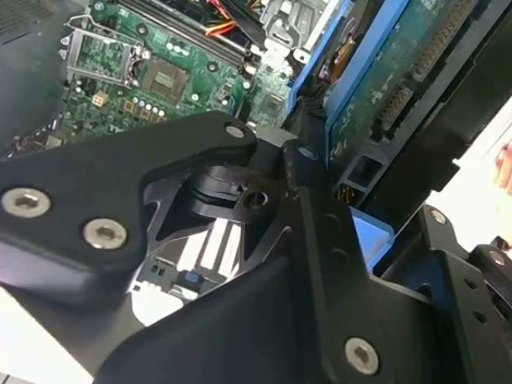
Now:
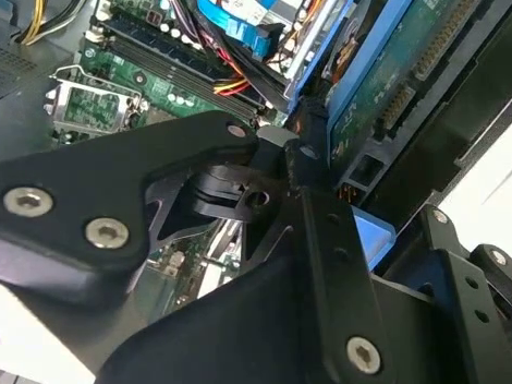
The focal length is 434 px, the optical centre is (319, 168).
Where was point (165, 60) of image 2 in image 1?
[164, 12]
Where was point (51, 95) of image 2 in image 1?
[65, 41]
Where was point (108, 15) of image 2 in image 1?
out of view
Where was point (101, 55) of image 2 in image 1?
[109, 7]
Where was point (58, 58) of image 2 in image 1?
[71, 10]
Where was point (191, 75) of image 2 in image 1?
[187, 26]
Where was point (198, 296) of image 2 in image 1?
hidden
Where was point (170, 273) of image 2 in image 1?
hidden
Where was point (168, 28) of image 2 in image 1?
out of view
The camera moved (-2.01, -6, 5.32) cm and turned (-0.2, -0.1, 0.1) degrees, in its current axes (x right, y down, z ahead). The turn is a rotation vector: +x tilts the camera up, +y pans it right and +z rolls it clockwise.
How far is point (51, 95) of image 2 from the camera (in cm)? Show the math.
Match in image 1: (65, 41)
Lens distortion: small
With the camera's turn undone = (65, 41) rotated by (0.2, 0.1, -0.1) degrees = (66, 40)
Shift in y = 40 - 95 = -55 px
Pixels from centre = 40 - 168 = -128 px
Depth = (focal length * move down - pixels from centre * move ahead) / shift = (434 * (-6) - (-128) * 5.32) / (-55) = (-2604 - (-680.96)) / (-55) = -1923.04 / (-55) = 35.0 cm
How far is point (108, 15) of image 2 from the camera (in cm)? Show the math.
Match in image 1: out of view, so can't triangulate
Depth ≈ 32.6 cm
